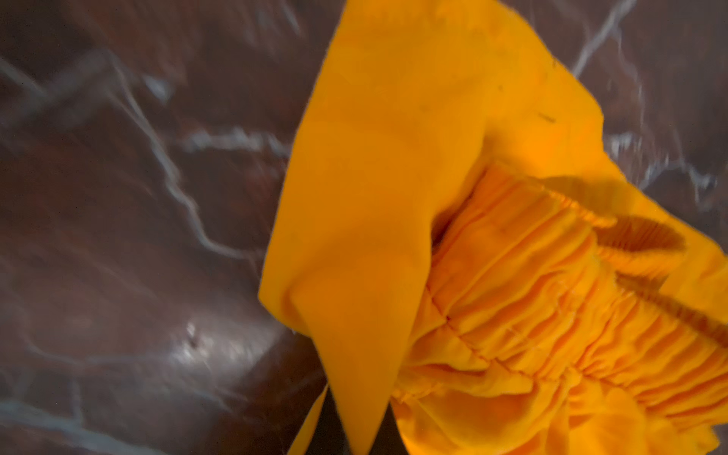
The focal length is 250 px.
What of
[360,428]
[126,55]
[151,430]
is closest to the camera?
[360,428]

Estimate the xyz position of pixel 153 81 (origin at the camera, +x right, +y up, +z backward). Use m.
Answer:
(-0.076, 0.049, -0.092)

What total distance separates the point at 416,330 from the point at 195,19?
0.13m

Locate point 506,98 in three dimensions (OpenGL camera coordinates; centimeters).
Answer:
(5.9, 4.9, -10.4)

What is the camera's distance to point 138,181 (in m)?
0.10

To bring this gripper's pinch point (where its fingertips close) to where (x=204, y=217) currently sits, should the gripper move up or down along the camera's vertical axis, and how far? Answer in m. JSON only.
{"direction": "up", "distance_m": 0.054}

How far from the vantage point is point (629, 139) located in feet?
0.51

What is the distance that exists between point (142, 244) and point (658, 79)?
284 millimetres

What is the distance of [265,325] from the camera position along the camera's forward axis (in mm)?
117

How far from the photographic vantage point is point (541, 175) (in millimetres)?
114

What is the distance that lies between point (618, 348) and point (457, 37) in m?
0.13

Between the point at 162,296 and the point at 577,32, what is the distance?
23.2 cm

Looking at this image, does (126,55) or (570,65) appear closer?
(126,55)

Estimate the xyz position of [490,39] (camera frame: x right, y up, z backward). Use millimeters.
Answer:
(50, 68, -99)

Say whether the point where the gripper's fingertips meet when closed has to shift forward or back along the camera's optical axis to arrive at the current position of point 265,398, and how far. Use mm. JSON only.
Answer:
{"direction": "forward", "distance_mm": 28}

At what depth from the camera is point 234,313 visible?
0.11 metres

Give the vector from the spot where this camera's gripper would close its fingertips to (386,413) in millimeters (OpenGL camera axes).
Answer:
(7, 5, 26)

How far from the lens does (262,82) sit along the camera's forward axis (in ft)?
0.33

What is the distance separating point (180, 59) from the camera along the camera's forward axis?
9.3 centimetres

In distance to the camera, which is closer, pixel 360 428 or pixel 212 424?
pixel 360 428

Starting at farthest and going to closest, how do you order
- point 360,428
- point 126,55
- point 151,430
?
point 151,430 > point 126,55 > point 360,428

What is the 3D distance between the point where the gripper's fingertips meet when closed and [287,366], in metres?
0.05

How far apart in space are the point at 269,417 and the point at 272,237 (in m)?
0.08

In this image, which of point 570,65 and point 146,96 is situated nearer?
point 146,96

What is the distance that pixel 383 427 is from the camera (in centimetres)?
6.3

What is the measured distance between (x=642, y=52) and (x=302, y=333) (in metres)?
0.23

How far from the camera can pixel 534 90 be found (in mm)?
109
